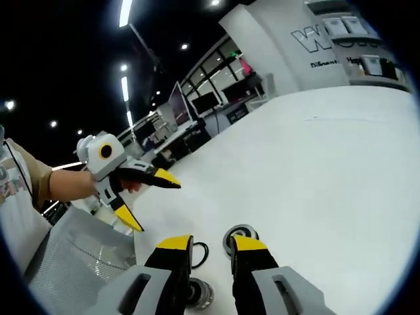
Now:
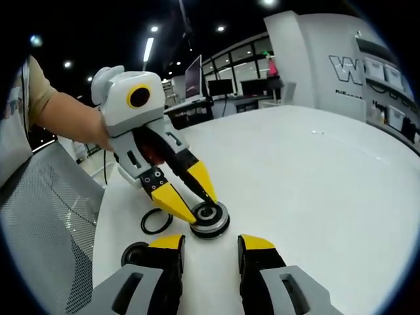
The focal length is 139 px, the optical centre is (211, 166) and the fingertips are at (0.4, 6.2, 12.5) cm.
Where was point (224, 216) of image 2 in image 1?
[253, 235]
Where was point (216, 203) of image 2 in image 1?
[242, 226]
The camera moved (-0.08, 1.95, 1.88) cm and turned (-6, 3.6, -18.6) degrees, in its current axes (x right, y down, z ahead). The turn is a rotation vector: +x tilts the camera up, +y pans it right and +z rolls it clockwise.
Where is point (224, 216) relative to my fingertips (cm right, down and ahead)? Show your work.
Same point in image 1: (253, 235)
Lens distortion: too large to triangulate
Estimated depth ≈ 13.1 cm
Right of the camera ≈ 1.2 cm
Down from the camera ≈ 5.0 cm
Offset = (right, down, depth) - fingertips = (1.2, 5.0, 13.1) - (0.4, 6.2, 12.5) = (0.8, -1.2, 0.6) cm
If I closed now, would that point be between the fingertips? maybe
